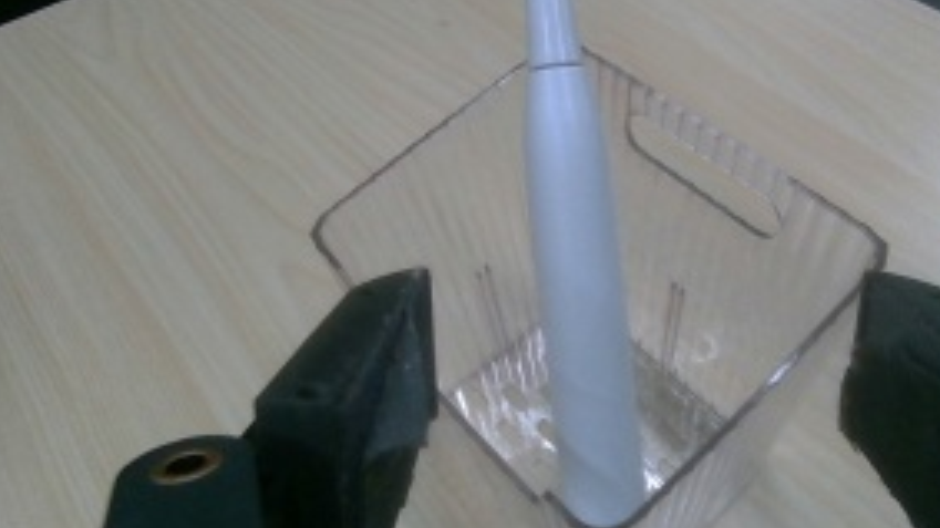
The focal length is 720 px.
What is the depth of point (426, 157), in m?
0.194
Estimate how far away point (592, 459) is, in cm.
20.0
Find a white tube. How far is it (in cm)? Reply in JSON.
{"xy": [566, 144], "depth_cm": 19.0}
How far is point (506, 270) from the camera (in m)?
0.246
